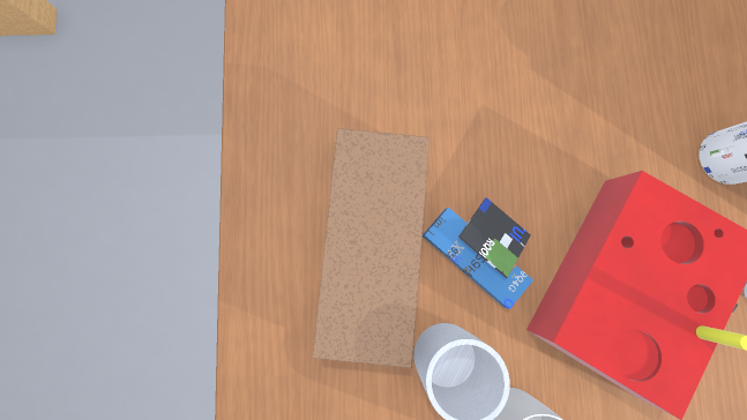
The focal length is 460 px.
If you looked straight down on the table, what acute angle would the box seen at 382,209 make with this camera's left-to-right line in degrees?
85
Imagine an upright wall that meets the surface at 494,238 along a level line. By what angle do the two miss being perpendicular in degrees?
30
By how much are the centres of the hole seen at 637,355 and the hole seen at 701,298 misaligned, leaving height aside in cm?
8.8
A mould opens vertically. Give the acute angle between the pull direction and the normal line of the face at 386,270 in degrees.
0
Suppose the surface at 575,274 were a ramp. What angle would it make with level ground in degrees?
90
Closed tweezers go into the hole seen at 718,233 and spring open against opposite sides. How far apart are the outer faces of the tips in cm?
1.0
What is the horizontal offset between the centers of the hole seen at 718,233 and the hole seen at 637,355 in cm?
15.3
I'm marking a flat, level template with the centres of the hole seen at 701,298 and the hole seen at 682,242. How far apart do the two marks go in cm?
5.7
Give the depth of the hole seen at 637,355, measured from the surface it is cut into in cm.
0.5
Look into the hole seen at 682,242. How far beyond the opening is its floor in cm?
1.3
